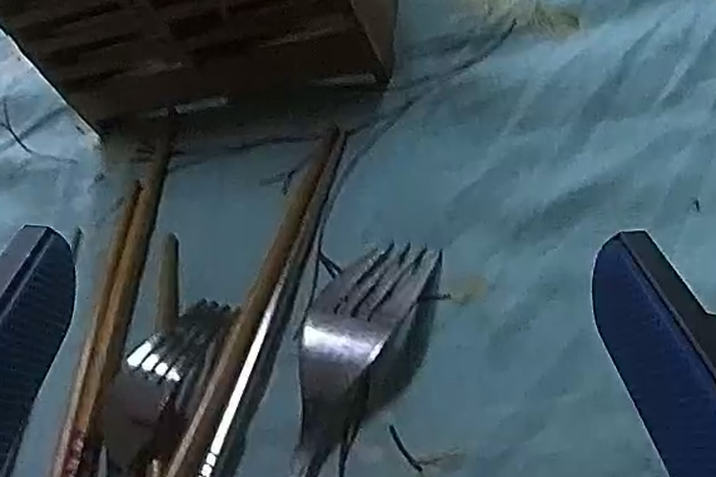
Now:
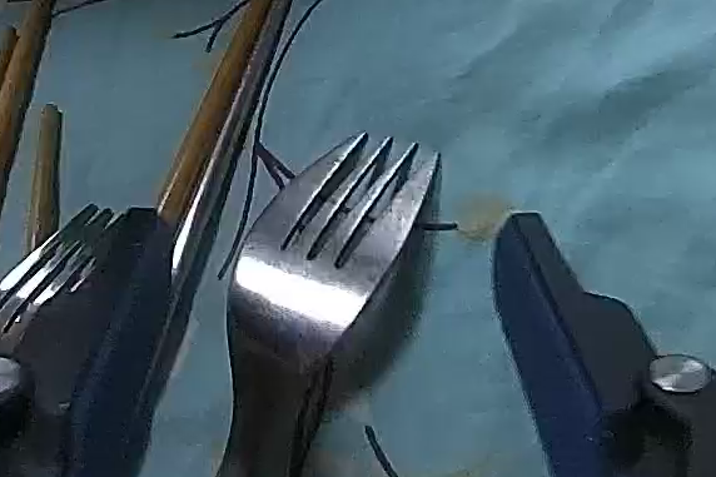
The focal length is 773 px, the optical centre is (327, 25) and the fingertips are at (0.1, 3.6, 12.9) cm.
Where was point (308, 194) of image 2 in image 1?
[351, 281]
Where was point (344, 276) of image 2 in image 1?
[374, 327]
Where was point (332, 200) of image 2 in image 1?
[366, 284]
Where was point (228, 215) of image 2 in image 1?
[299, 300]
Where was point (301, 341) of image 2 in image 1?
[346, 369]
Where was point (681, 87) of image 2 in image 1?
[604, 194]
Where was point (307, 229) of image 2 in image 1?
[349, 302]
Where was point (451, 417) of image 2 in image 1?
[446, 415]
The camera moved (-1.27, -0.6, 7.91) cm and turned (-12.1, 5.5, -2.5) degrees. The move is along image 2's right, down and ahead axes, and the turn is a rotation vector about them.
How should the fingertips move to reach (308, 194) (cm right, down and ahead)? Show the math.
Same point in image 1: (351, 281)
Lens distortion: too large to triangulate
Depth by eye ≈ 14.6 cm
Right of the camera = (x - centre x) · depth / focal length = (308 - 327) · 14.6 / 773 = -0.4 cm
Down from the camera = (y - centre y) · depth / focal length = (194 - 25) · 14.6 / 773 = 3.2 cm
From the fingertips = (right, down, depth) - fingertips = (-0.4, 3.2, 14.6) - (0.1, 3.6, 12.9) = (-0.5, -0.4, 1.7) cm
Between the fingers? no
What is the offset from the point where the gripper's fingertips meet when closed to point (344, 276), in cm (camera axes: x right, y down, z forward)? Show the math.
Same point in image 1: (374, 327)
Lens distortion: too large to triangulate
Depth by eye ≈ 13.2 cm
Right of the camera = (x - centre x) · depth / focal length = (344 - 327) · 13.2 / 773 = 0.3 cm
Down from the camera = (y - centre y) · depth / focal length = (276 - 25) · 13.2 / 773 = 4.3 cm
From the fingertips = (right, down, depth) - fingertips = (0.3, 4.3, 13.2) - (0.1, 3.6, 12.9) = (0.2, 0.7, 0.3) cm
Between the fingers? yes
